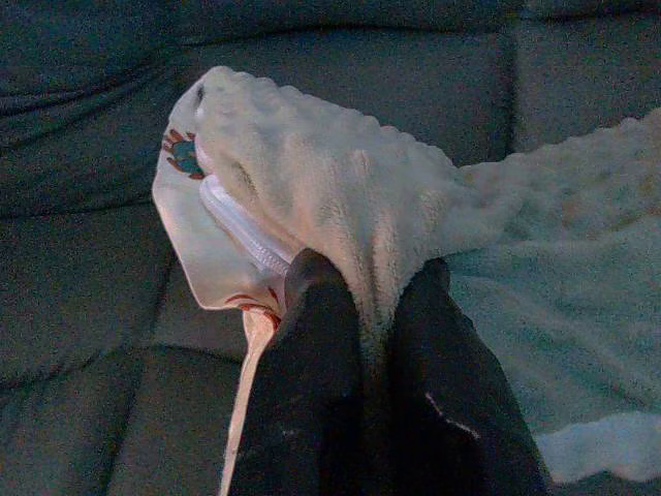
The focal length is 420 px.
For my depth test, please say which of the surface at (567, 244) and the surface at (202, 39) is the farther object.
surface at (202, 39)

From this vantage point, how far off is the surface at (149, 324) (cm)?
48.4

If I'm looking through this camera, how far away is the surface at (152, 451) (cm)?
37.1

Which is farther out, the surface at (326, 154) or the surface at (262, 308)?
surface at (262, 308)

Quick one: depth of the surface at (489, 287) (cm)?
10.5

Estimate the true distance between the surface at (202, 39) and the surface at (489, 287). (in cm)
62.2

